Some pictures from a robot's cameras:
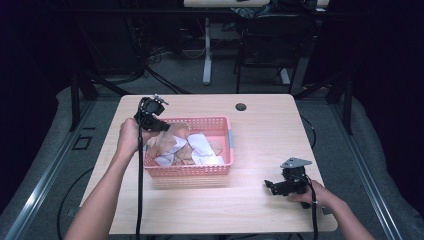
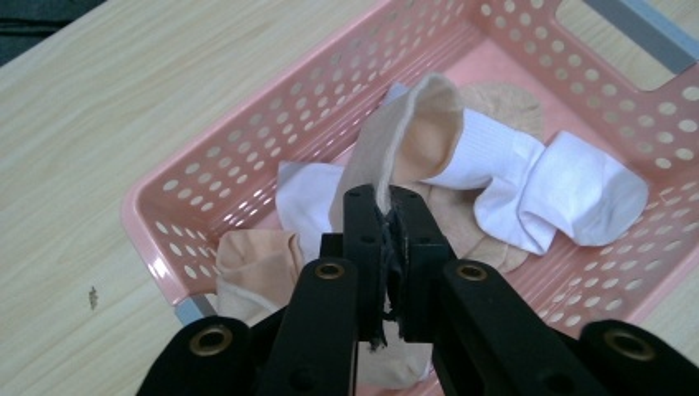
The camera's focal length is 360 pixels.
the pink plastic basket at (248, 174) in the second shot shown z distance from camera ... 247 mm
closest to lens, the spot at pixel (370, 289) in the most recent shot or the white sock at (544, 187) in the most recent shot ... the spot at pixel (370, 289) in the most recent shot
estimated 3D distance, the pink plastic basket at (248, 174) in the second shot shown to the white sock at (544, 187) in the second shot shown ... 204 mm
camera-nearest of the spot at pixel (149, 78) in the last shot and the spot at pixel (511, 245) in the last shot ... the spot at pixel (511, 245) in the last shot
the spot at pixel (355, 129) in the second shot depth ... 271 mm
